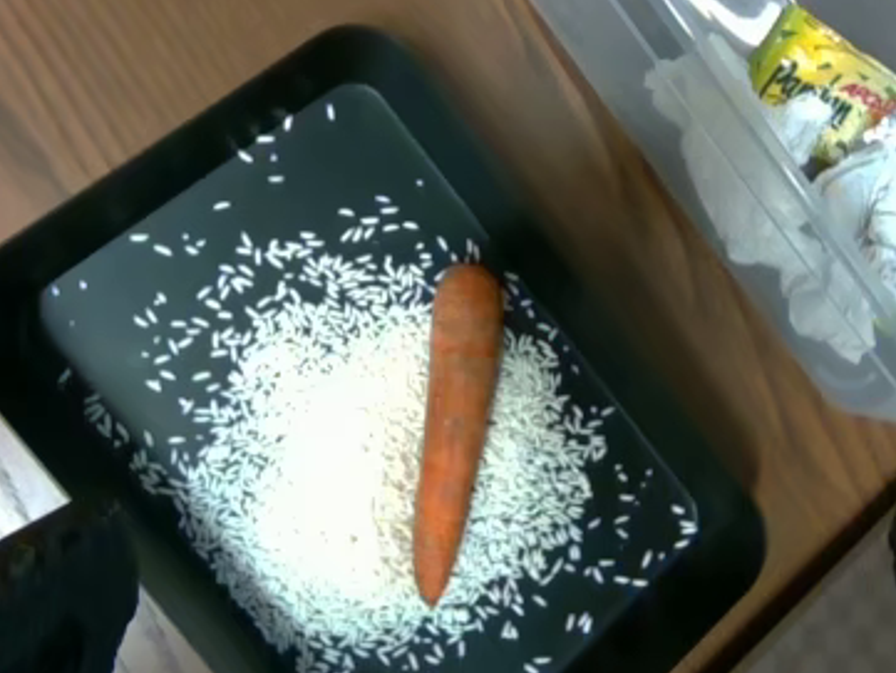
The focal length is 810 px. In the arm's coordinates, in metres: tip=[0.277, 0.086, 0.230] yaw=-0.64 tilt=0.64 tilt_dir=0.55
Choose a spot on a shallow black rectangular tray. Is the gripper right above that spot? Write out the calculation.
Shallow black rectangular tray: at (3, 348)
Where the gripper would land: (348, 407)
Offset right in the image ≈ -0.123 m
Offset up in the image ≈ 0.022 m
Image right, in the arm's axes = (cos(yaw), sin(yaw)) = (cos(-0.64), sin(-0.64)) = (0.802, -0.597)
Image up, in the arm's axes = (-sin(yaw), cos(yaw)) = (0.597, 0.802)
Move = offset right · image right + offset up · image up = -0.123 · (0.802, -0.597) + 0.022 · (0.597, 0.802) = (-0.086, 0.091) m
Target = tip + move = (0.277, 0.086) + (-0.086, 0.091) = (0.191, 0.177) m
Distance to move = √((-0.086)² + 0.091²) = 0.125 m
Lined up (within 0.02 m)? 0.125 ≥ 0.02, so no
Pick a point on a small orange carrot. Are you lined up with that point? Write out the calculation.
Small orange carrot: at (467, 306)
Where the gripper would land: (348, 407)
Offset right in the image ≈ 0.043 m
Offset up in the image ≈ 0.039 m
Image right, in the arm's axes = (cos(yaw), sin(yaw)) = (cos(-0.64), sin(-0.64)) = (0.802, -0.597)
Image up, in the arm's axes = (-sin(yaw), cos(yaw)) = (0.597, 0.802)
Move = offset right · image right + offset up · image up = 0.043 · (0.802, -0.597) + 0.039 · (0.597, 0.802) = (0.058, 0.006) m
Target = tip + move = (0.277, 0.086) + (0.058, 0.006) = (0.335, 0.092) m
Distance to move = √(0.058² + 0.006²) = 0.058 m
Lined up (within 0.02 m)? 0.058 ≥ 0.02, so no
